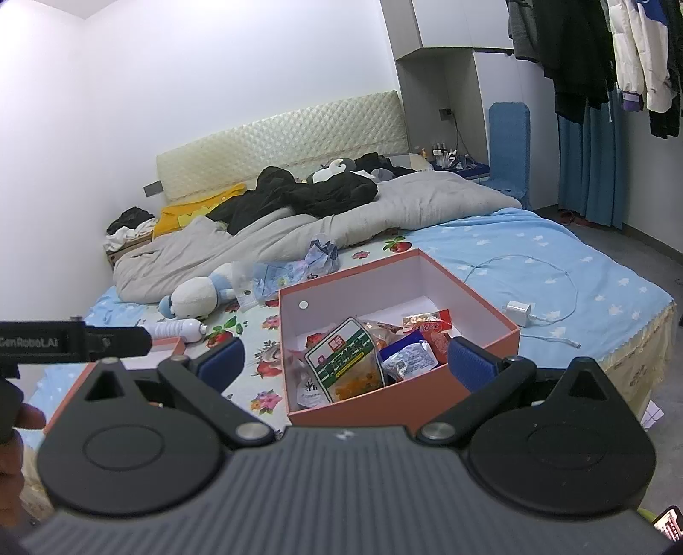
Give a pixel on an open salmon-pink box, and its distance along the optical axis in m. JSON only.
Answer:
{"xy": [427, 395], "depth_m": 0.341}

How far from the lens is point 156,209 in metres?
2.16

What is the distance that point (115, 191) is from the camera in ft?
6.58

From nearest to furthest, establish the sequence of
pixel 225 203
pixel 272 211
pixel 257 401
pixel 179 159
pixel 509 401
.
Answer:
pixel 509 401 → pixel 257 401 → pixel 272 211 → pixel 225 203 → pixel 179 159

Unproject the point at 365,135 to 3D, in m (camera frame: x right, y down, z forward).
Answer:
(0.126, -0.917, 2.109)

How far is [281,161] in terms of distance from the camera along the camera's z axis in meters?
2.11

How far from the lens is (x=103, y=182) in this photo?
1836 millimetres

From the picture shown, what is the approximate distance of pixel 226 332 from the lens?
2.392 feet

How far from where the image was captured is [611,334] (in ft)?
1.41

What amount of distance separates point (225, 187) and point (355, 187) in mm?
1288

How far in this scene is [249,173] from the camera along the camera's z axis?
6.858 feet

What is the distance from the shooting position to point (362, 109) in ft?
6.71

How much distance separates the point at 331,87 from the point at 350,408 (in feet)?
7.31

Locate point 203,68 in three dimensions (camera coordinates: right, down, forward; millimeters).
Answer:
(-1055, -1443, 1820)

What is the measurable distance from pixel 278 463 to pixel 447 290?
0.56 m

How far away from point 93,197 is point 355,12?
7.734 feet

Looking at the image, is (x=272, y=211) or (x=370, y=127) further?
(x=370, y=127)

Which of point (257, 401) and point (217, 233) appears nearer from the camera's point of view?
point (257, 401)
